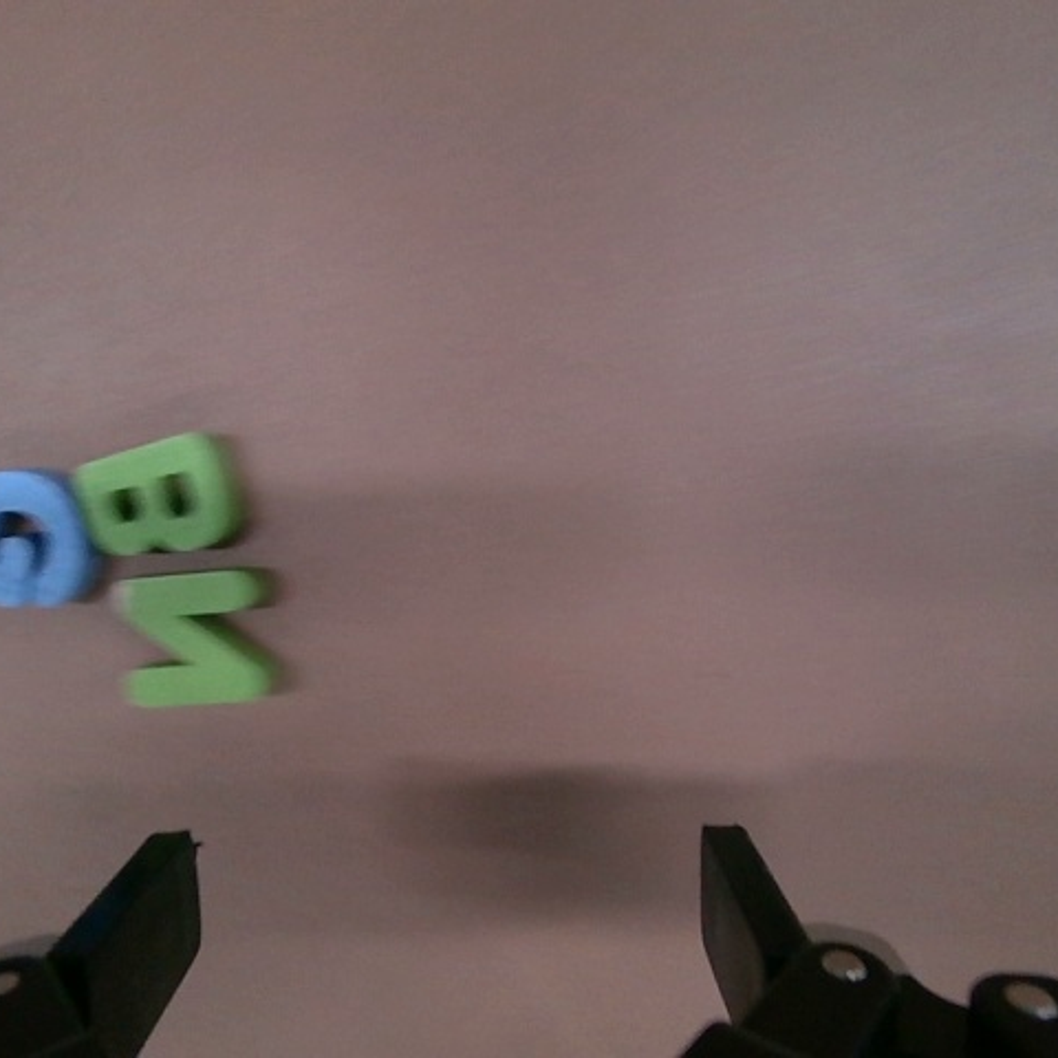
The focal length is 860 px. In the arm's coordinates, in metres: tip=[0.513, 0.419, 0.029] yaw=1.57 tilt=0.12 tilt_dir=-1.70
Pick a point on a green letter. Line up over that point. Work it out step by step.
Green letter: at (179, 607)
Where the gripper would land: (470, 787)
Error right in the image: about -0.062 m
Error up in the image: about 0.042 m
Image right, in the arm's axes = (cos(yaw), sin(yaw)) = (cos(1.57), sin(1.57)) = (0.001, 1.000)
Image up, in the arm's axes = (-sin(yaw), cos(yaw)) = (-1.000, 0.001)
Move = error right * image right + error up * image up = -0.062 * (0.001, 1.000) + 0.042 * (-1.000, 0.001) = (-0.042, -0.062) m
Target = tip + move = (0.513, 0.419) + (-0.042, -0.062) = (0.471, 0.357) m
Distance to move = sqrt((-0.042)^2 + (-0.062)^2) = 0.075 m
Already lined up (within 0.02 m)? 0.075 >= 0.02, so no
